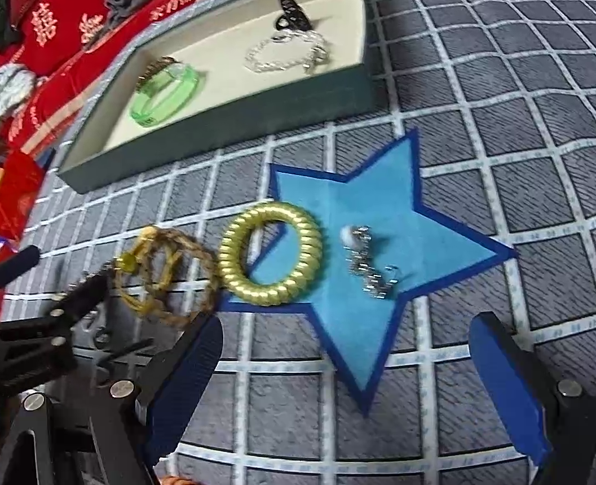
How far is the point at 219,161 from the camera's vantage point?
22.4 centimetres

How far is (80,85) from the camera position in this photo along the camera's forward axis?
3.811 feet

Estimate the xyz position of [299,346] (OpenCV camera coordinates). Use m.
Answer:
(0.000, 0.045, 0.145)

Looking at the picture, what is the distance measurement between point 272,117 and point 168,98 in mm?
129

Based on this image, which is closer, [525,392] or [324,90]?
[525,392]

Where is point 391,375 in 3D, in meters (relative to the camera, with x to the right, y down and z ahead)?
(0.035, 0.052, 0.125)

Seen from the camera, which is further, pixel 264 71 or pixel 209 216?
pixel 264 71

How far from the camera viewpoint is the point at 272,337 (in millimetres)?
152

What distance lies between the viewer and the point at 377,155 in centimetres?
17.5

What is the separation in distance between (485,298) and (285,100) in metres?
0.148

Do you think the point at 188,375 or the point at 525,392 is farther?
the point at 188,375

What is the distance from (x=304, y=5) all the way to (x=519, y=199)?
0.296 m

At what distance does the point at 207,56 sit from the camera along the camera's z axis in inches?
12.46

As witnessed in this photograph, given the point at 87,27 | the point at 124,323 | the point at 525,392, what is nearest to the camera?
the point at 525,392

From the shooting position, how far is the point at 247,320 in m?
0.161

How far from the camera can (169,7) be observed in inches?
36.90

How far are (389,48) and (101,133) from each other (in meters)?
0.301

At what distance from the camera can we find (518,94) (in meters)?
0.157

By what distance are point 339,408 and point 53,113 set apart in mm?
1758

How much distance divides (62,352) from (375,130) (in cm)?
21.2

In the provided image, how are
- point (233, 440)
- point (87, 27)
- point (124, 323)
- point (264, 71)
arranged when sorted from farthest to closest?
point (87, 27) → point (264, 71) → point (124, 323) → point (233, 440)

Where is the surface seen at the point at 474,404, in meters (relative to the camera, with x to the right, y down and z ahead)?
(0.063, 0.061, 0.106)

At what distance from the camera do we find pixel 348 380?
13.0 cm
